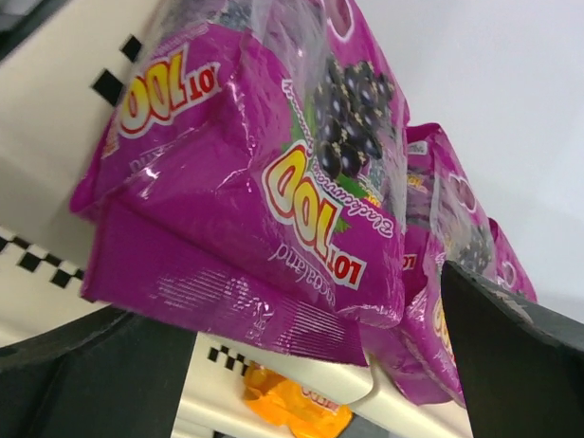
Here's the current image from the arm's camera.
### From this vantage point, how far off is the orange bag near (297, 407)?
42.2 centimetres

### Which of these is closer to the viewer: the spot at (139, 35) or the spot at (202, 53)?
the spot at (202, 53)

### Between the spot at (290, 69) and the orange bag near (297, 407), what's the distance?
37.1 centimetres

